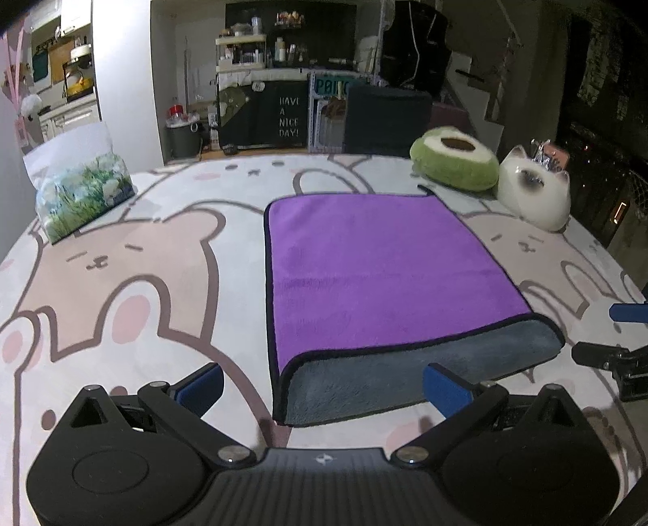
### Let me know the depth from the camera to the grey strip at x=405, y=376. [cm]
The grey strip at x=405, y=376 sits about 21.9 centimeters away.

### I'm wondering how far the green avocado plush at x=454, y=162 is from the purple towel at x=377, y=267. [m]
It comes to 0.300 meters.

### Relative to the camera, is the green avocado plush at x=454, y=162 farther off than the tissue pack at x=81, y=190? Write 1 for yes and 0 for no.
1

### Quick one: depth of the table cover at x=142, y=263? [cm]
The table cover at x=142, y=263 sits about 31.2 centimeters away.

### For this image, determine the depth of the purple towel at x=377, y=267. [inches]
That's 12.7 inches.

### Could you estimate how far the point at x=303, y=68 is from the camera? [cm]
155.4 centimeters or so.

